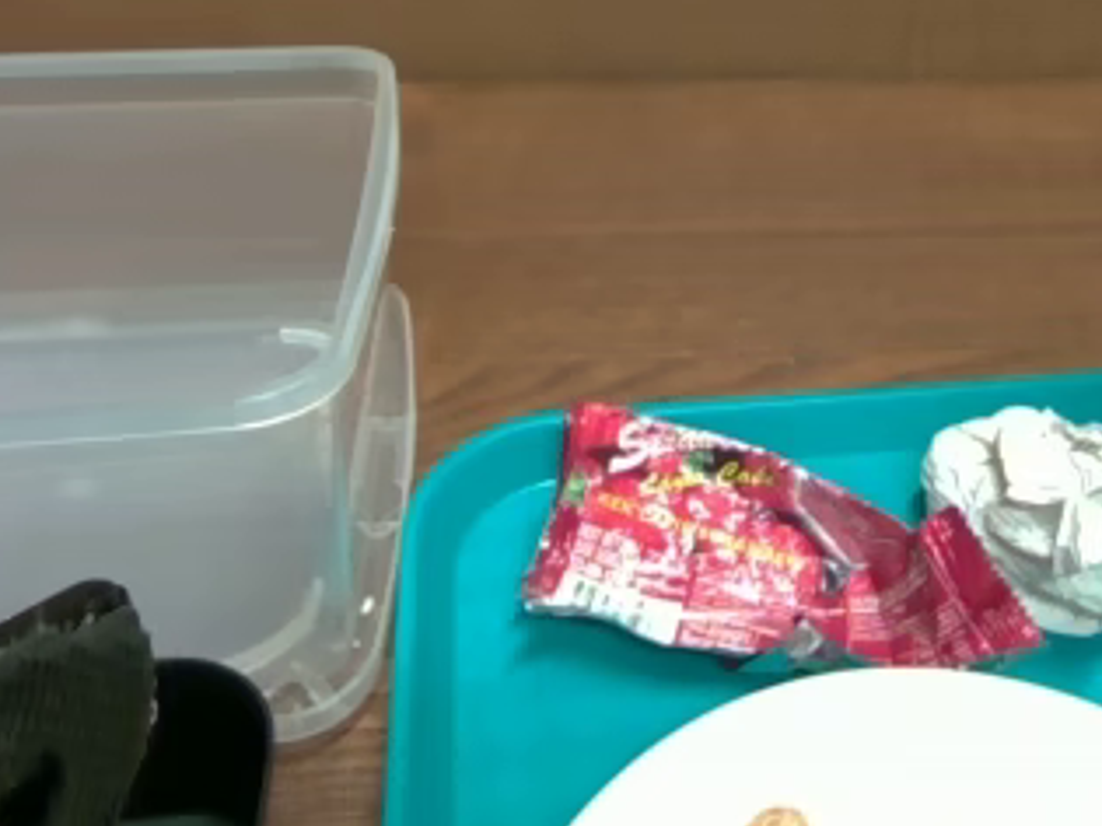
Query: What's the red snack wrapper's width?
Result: 4.9 cm.
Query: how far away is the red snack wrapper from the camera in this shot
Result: 30.5 cm.
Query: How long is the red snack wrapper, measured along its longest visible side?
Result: 12.6 cm.
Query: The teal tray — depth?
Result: 28.2 cm.
